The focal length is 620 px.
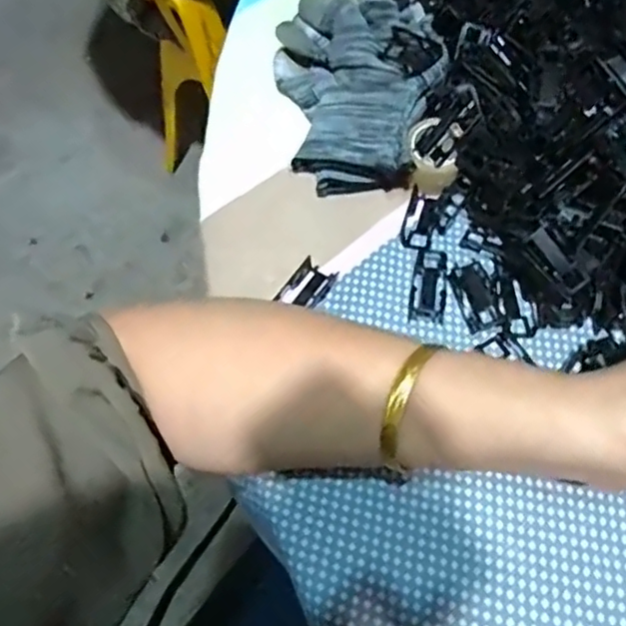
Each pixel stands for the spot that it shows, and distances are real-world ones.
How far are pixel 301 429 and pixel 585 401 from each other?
11.4 cm

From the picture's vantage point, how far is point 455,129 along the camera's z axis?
337 millimetres

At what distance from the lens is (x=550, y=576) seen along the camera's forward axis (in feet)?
0.85

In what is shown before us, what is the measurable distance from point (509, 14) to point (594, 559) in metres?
0.30

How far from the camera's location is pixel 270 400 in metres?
0.26

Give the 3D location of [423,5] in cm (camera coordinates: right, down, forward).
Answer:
(7.0, -19.5, 38.3)

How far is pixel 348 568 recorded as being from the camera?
10.74 inches

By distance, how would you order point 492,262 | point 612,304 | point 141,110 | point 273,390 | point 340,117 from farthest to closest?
point 141,110
point 340,117
point 492,262
point 612,304
point 273,390

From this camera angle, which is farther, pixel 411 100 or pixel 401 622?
pixel 411 100

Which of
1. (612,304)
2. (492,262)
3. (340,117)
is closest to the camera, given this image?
(612,304)

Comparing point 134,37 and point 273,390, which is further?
point 134,37

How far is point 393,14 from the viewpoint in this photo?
0.39 meters

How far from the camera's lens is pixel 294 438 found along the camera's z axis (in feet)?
0.86

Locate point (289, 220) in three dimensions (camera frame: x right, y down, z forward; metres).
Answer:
(-0.013, -0.054, 0.361)

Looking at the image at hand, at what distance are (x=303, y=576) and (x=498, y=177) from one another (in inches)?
8.73

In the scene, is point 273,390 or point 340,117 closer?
point 273,390

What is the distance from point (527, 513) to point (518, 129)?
198 mm

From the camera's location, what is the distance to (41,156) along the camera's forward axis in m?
1.66

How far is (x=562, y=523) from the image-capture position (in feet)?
0.88

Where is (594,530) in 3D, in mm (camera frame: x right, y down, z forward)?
(126, 97, 264)

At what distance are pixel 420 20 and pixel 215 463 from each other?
0.29 meters

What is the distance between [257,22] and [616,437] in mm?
397

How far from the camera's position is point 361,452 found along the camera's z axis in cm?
25.8
